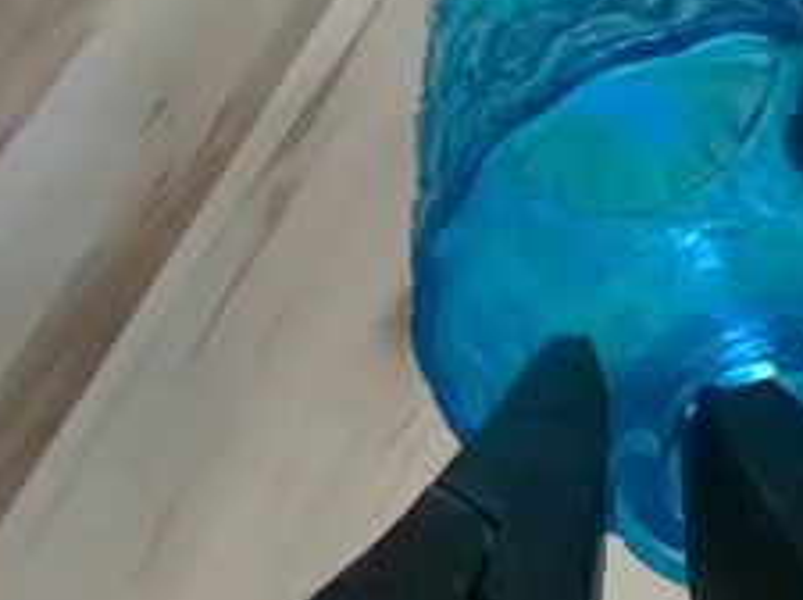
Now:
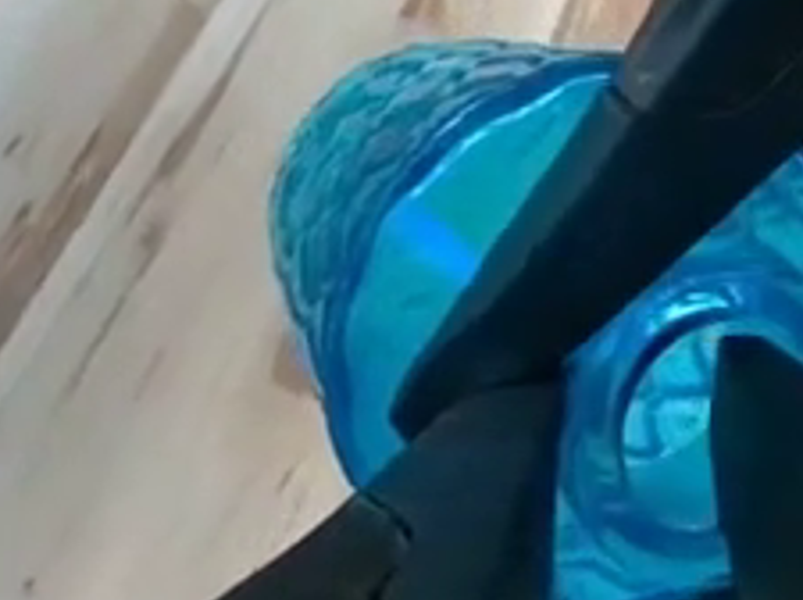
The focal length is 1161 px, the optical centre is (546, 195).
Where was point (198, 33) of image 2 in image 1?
[323, 13]
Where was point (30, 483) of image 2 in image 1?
[164, 428]
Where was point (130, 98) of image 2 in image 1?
[259, 73]
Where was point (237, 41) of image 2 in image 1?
[358, 22]
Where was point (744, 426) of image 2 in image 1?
on the gripper
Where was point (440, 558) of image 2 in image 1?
on the gripper
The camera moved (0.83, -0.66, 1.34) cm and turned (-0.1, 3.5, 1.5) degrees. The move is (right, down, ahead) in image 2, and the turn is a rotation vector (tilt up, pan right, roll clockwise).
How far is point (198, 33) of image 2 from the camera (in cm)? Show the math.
Same point in image 1: (323, 13)
Lens distortion: small
Corrected for the turn = (323, 13) rotated by (0.1, -3.5, -1.5) degrees = (244, 15)
Parallax in x = 244 - 198 = 46 px
Pixels from centre = 244 - 546 = -302 px
Depth = (focal length * move right - pixels from centre * move ahead) / parallax = (1161 * 0.83 - (-302) * 1.34) / 46 = (963.63 - (-404.68)) / 46 = 1368.31 / 46 = 29.7 cm
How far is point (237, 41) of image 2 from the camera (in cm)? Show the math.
Same point in image 1: (358, 22)
Lens distortion: small
Corrected for the turn = (358, 22) rotated by (0.1, -3.5, -1.5) degrees = (280, 24)
Parallax in x = 280 - 237 = 43 px
Pixels from centre = 280 - 546 = -266 px
Depth = (focal length * move right - pixels from centre * move ahead) / parallax = (1161 * 0.83 - (-266) * 1.34) / 43 = (963.63 - (-356.44)) / 43 = 1320.07 / 43 = 30.7 cm
